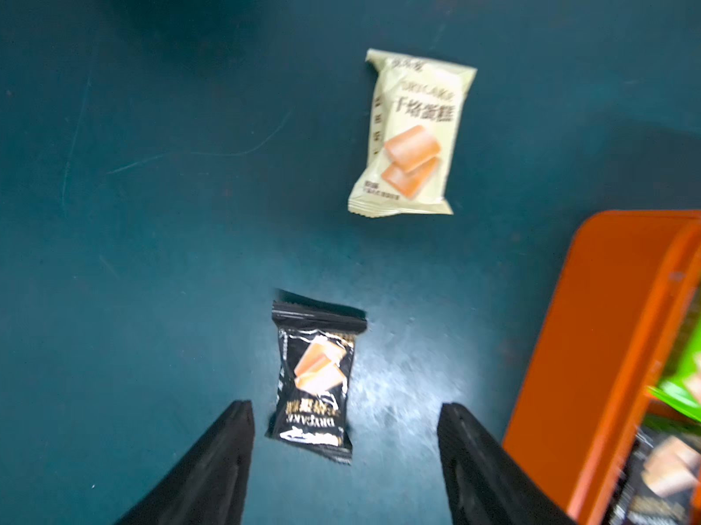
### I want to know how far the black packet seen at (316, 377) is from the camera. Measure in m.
around 0.161 m

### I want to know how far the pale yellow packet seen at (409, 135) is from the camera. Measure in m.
around 0.140 m

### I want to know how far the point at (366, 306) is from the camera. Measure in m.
around 0.171 m

